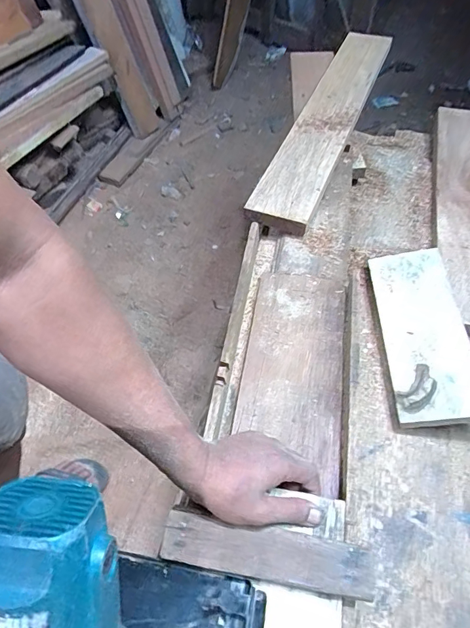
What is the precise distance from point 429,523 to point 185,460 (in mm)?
323

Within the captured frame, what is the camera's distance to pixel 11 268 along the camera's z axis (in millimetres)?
285

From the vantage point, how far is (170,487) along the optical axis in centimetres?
111.1

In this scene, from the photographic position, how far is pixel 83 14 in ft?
5.17

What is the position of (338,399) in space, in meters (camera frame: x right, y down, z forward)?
(0.126, 0.104, 0.515)

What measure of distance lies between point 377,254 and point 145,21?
157.4 centimetres

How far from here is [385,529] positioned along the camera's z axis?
0.50m

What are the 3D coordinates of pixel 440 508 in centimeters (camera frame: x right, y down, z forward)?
(24.7, 23.3, 51.1)

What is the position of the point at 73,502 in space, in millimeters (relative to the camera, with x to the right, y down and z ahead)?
(-102, 119, 271)

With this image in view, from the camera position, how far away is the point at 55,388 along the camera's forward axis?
0.34m

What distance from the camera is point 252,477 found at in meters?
0.39

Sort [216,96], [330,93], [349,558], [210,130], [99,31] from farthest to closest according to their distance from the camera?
[216,96], [210,130], [99,31], [330,93], [349,558]

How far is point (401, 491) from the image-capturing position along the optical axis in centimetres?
52.4

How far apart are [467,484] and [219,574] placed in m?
0.33

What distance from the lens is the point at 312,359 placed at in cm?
55.4

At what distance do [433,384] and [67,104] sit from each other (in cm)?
156.5

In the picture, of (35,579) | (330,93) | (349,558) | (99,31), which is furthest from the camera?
(99,31)

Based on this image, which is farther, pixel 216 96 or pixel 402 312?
pixel 216 96

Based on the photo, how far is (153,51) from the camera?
1.82 metres

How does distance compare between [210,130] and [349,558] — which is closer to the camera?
[349,558]

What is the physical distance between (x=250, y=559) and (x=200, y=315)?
1.06 metres

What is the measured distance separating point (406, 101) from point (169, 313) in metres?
1.93

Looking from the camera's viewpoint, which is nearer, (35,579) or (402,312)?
(35,579)
